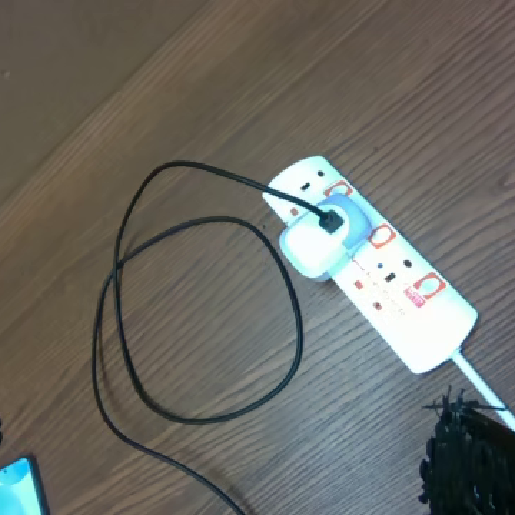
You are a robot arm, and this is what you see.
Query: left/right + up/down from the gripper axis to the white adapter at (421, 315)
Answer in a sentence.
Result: Go 15.8cm to the right and 11.7cm down.
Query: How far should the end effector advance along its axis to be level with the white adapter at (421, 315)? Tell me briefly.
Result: 23.2cm along the approach axis.
